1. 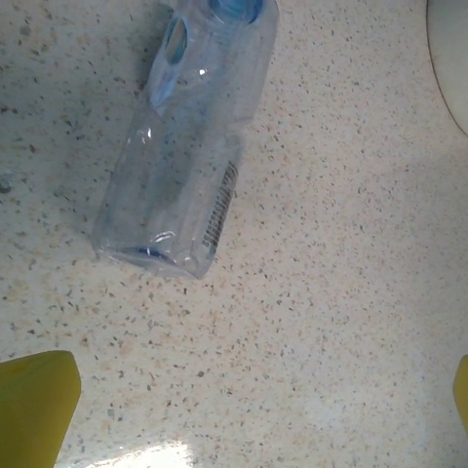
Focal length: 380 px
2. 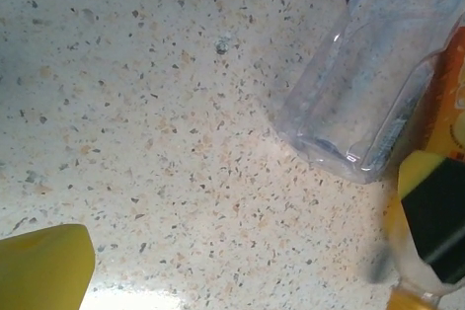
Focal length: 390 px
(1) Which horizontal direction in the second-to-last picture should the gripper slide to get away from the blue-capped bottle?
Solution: Right
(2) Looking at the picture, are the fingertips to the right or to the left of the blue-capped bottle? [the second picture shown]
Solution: Left
